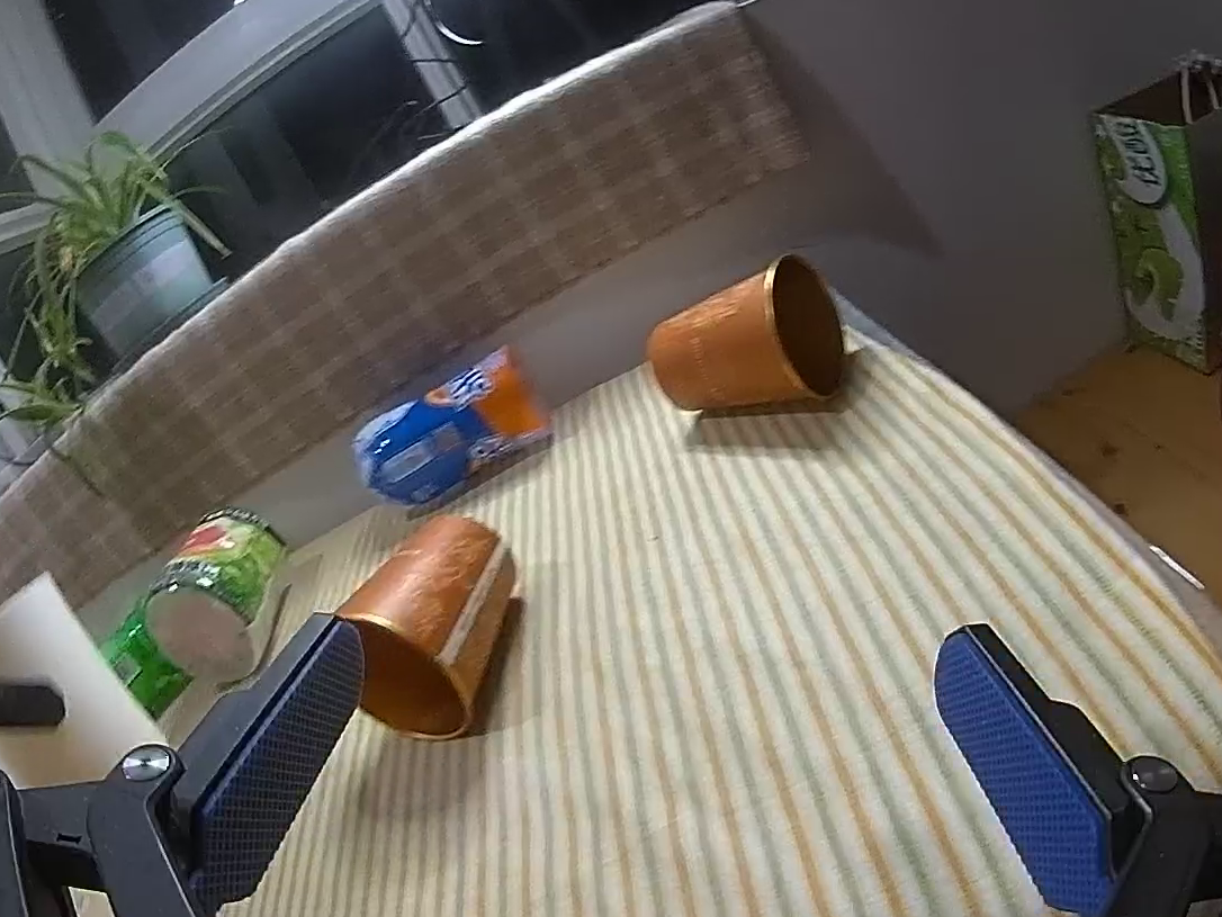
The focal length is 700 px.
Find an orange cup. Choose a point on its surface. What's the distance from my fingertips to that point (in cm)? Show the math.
Where the fingertips would meet: pixel (648, 607), depth ~ 12.9 cm
Orange cup: pixel (765, 339), depth ~ 30.7 cm
Ahead = object depth - fingertip depth = 30.7 - 12.9 = 17.8 cm
Right of the fingertips ~ 5.4 cm
Down from the fingertips ~ -7.1 cm
Total distance = sqrt(ahead**2 + right**2 + down**2) = sqrt(17.8**2 + 5.4**2 + (-7.1)**2) = 19.9 cm
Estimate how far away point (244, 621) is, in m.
0.353
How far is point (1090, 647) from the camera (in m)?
0.168
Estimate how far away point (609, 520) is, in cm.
34.4
